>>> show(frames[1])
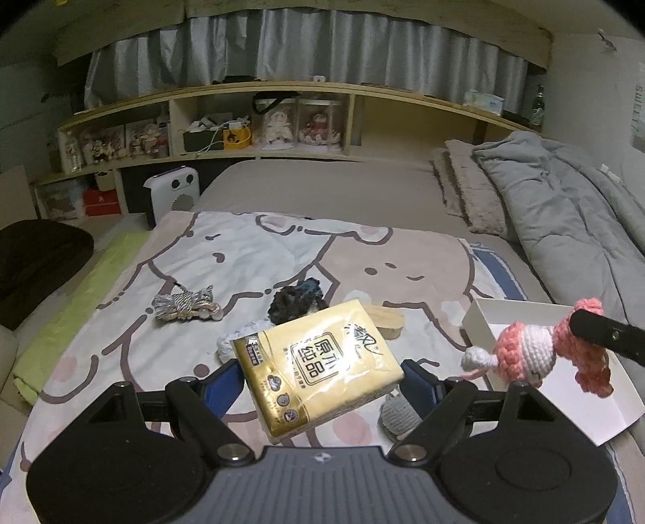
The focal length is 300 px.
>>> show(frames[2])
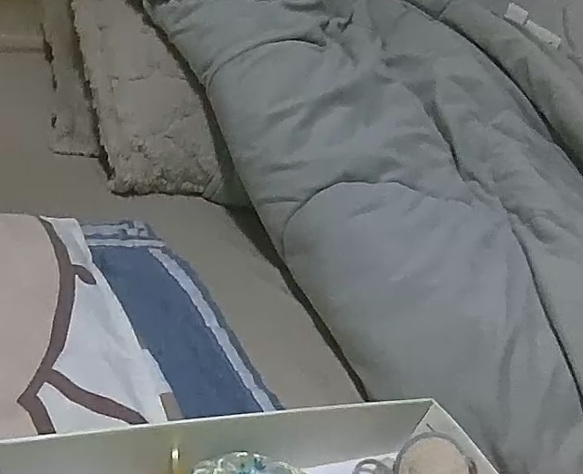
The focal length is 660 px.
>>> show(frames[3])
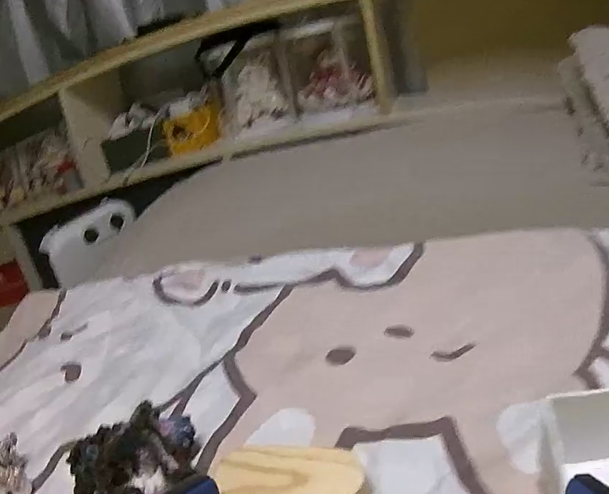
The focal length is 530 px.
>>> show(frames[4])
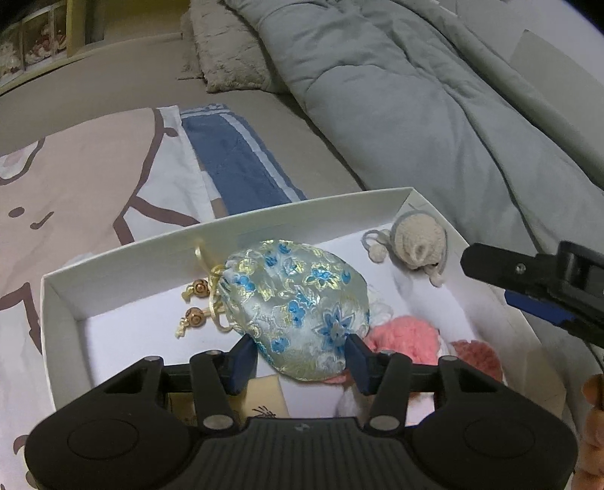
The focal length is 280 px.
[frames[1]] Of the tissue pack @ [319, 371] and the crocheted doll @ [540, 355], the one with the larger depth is the crocheted doll.
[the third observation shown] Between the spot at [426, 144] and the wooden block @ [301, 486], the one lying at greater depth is the spot at [426, 144].
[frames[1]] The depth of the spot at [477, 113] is 89.4 cm.
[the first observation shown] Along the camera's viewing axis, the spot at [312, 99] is 97.9 cm out.
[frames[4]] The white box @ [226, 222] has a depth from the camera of 16.0 cm.
